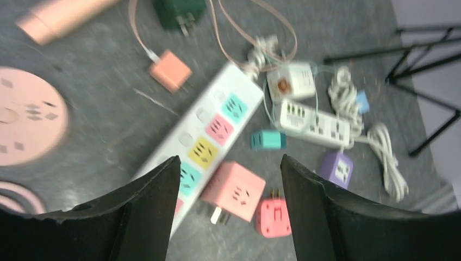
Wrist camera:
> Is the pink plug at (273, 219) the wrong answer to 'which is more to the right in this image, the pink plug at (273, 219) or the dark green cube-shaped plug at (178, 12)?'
no
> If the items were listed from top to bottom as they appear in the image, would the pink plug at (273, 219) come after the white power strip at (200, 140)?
yes
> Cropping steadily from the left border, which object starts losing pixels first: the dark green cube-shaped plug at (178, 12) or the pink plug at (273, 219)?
the dark green cube-shaped plug
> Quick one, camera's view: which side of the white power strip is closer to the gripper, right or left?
right
